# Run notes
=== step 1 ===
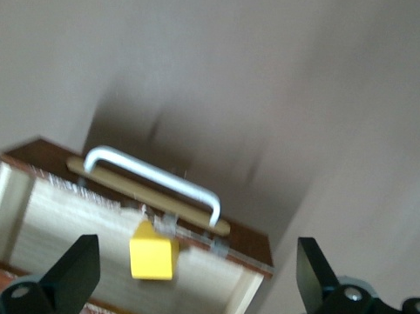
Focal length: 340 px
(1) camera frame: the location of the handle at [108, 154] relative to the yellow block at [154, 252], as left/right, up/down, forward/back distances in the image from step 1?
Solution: left 5.4 cm; up 11.5 cm; forward 0.1 cm
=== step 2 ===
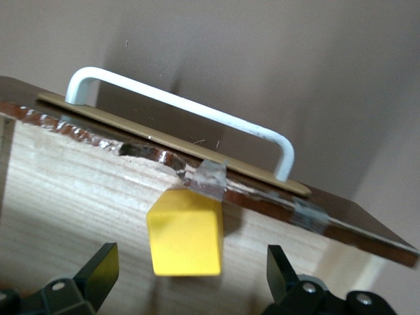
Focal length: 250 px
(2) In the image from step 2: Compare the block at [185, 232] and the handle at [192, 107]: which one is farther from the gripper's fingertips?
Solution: the handle
